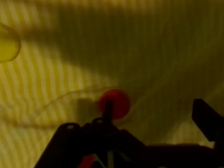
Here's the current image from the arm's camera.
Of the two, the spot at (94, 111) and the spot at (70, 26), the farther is the spot at (94, 111).
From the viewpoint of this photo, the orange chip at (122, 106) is 167 mm away.
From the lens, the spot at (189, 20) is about 152 mm away.
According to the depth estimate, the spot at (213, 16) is 151 mm from the camera.
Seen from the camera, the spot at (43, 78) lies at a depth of 156 mm.
